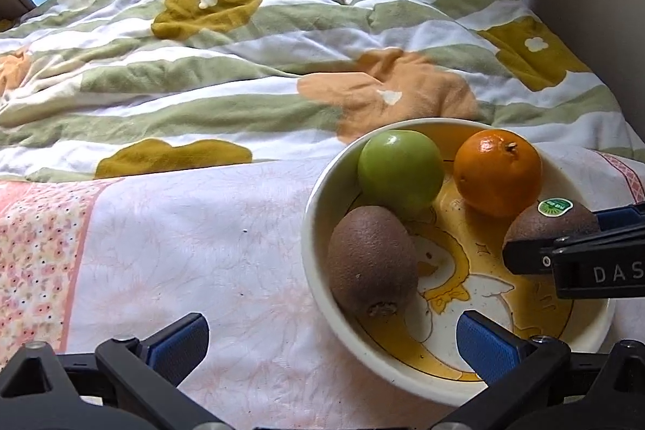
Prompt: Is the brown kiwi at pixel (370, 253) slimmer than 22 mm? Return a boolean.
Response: false

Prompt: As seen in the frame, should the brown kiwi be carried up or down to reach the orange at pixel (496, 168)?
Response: up

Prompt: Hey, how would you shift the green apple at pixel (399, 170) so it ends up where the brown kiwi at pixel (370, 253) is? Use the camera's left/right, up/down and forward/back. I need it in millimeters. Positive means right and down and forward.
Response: (-20, 47, -26)

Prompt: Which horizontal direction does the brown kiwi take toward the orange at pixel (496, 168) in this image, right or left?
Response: right

